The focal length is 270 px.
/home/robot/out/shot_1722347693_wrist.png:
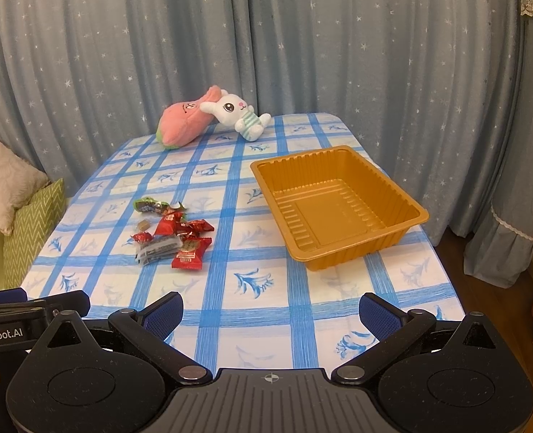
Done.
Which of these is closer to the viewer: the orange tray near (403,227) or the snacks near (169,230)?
the orange tray
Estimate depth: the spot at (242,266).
40.1 cm
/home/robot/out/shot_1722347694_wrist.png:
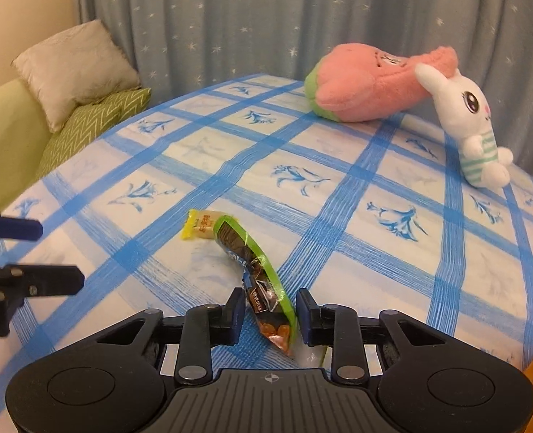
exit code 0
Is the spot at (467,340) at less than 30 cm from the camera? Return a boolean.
true
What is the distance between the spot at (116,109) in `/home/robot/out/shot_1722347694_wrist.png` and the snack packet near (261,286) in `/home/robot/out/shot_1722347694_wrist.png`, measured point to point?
78.1 cm
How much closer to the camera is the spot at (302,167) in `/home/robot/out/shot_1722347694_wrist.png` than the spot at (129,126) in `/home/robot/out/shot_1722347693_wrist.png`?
67.8 cm
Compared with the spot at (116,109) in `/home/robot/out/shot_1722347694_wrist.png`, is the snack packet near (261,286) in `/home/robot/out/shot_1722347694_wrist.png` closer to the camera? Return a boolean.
true
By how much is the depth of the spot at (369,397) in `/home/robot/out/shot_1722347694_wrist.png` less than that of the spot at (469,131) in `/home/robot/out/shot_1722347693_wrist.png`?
85.1 cm
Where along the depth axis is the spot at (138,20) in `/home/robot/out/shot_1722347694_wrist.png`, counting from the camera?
72.9 cm
